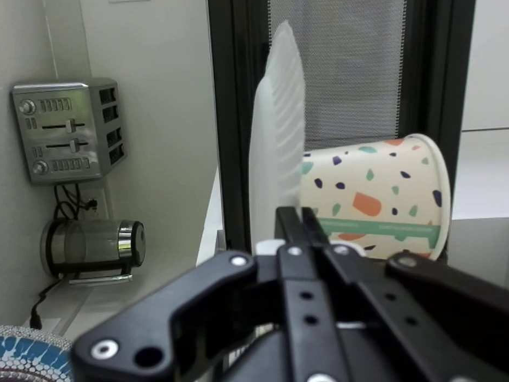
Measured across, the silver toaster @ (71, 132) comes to 26.6cm.
